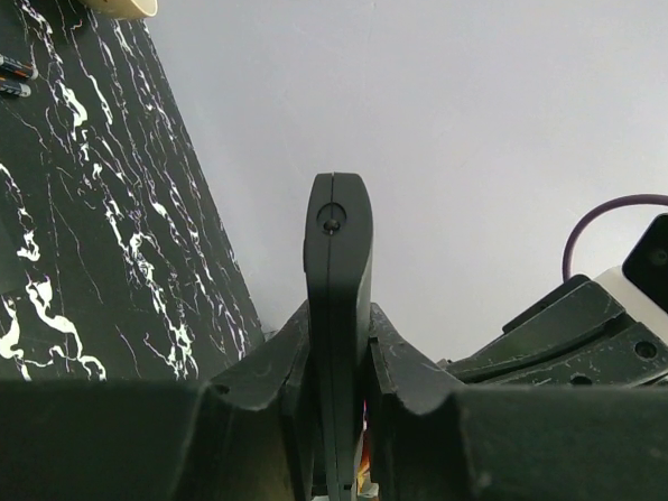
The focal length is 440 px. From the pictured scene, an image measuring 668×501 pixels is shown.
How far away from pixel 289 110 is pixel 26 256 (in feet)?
1.630

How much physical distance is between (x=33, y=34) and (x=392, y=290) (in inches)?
23.81

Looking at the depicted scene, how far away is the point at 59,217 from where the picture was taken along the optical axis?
1.171 ft

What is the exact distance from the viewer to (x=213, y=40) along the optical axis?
70.8cm

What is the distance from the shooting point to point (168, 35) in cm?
70.9

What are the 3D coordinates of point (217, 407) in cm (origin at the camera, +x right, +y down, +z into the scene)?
(-1.1, 1.5, 4.1)

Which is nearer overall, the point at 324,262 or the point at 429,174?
the point at 324,262

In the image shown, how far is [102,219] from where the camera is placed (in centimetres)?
40.9

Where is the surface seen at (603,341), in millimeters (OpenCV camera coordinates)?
(117, 39, 185)

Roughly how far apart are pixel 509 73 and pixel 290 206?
0.417 m

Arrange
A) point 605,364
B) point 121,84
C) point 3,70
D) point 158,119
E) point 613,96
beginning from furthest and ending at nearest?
point 613,96
point 158,119
point 121,84
point 3,70
point 605,364

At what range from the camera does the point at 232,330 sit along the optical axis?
619 millimetres

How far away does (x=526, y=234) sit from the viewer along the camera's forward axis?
747mm

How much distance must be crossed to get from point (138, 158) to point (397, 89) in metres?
0.415

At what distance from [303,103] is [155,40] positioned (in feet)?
0.828

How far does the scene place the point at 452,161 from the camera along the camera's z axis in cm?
72.8

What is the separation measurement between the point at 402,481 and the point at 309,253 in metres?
0.041

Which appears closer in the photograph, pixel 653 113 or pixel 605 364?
pixel 605 364

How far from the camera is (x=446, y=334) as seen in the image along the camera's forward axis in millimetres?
802

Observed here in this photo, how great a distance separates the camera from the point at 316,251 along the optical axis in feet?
0.268

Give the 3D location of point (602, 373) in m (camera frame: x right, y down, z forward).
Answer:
(0.111, 0.051, 0.175)

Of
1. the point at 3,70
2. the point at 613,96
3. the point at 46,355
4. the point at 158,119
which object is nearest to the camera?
the point at 46,355

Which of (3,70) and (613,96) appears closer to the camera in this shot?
(3,70)
